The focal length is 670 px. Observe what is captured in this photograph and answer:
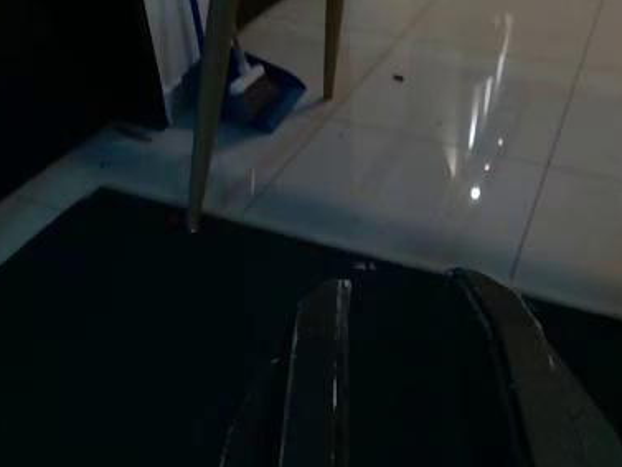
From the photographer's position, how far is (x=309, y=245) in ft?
4.417

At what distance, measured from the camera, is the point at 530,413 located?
0.247 feet

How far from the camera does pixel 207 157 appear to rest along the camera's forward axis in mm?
1299

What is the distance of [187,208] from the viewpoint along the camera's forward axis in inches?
54.40

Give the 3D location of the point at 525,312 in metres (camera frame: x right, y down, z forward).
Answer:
(0.030, 0.011, 0.092)

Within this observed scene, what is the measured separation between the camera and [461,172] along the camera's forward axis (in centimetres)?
152.0

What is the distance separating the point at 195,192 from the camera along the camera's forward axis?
134.6cm

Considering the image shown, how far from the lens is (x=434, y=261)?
129.3cm

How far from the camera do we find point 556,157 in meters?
1.546

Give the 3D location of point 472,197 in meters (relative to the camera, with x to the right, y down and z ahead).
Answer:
(0.354, -0.080, 1.446)

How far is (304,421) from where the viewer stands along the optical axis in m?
0.075
